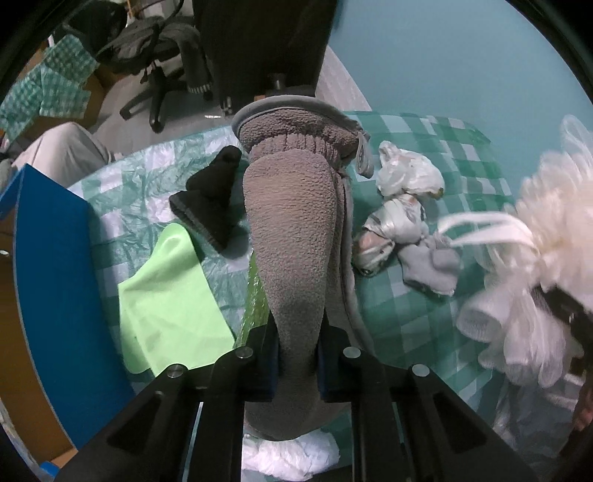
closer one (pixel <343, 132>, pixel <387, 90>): pixel <343, 132>
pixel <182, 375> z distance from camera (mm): 63
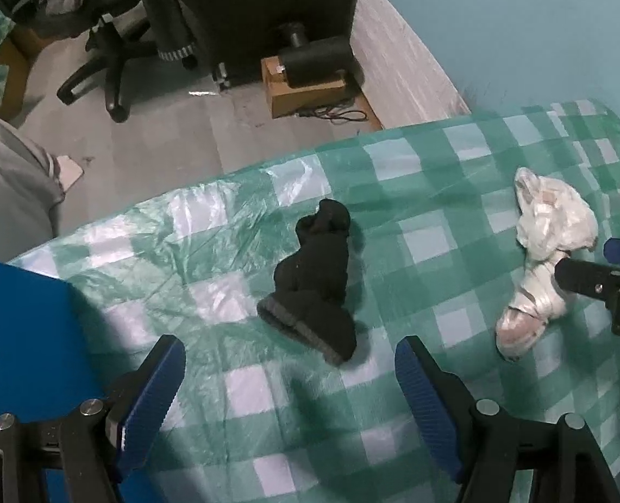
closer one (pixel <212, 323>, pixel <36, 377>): pixel <36, 377>
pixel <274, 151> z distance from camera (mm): 1004
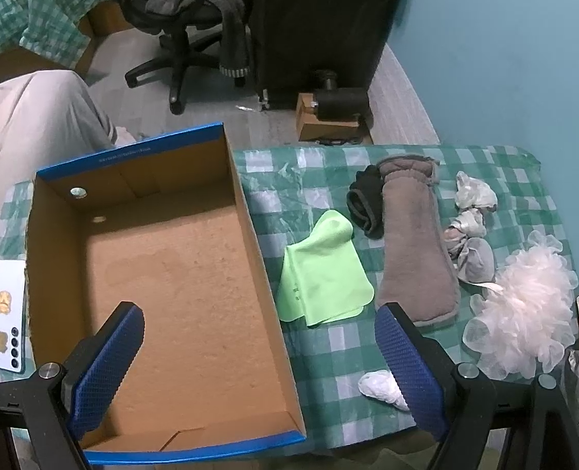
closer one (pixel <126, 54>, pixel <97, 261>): pixel <97, 261>
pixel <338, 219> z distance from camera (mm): 395
